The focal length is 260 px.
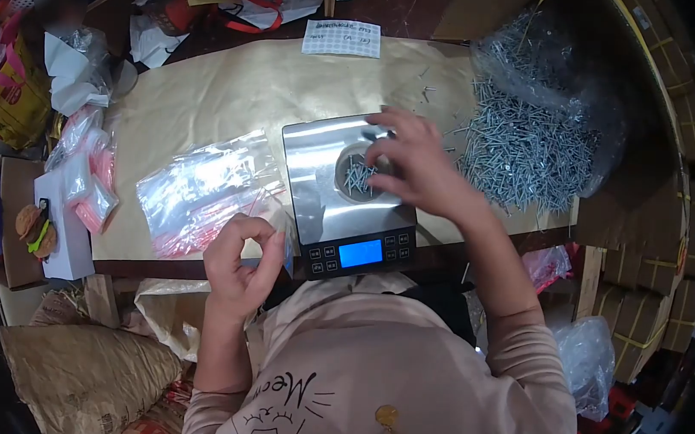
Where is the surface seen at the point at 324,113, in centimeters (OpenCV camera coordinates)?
(-3.2, -15.4, 36.8)

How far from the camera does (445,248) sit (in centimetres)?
40.1

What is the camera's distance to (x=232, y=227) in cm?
19.0

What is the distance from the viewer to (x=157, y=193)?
1.090 feet

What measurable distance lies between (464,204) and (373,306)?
18.3 centimetres

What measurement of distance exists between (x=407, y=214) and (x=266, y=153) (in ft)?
0.712

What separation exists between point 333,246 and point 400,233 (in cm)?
9.7

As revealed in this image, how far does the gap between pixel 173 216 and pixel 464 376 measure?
42.2 centimetres

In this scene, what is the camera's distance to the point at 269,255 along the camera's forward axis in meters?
0.217

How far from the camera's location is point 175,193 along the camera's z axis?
0.337m

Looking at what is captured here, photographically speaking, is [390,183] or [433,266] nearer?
[390,183]

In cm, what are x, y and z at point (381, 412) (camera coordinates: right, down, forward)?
(3.2, 16.3, 17.4)

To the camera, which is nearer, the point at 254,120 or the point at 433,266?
the point at 254,120

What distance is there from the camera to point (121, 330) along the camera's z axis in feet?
1.499

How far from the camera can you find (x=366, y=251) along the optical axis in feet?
1.212

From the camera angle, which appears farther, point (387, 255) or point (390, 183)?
point (387, 255)

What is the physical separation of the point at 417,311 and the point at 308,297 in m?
0.162

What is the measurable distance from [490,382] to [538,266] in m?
0.543

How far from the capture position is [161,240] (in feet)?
1.098

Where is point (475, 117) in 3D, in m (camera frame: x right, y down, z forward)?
(0.223, -0.170, 0.393)

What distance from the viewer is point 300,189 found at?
1.110 ft
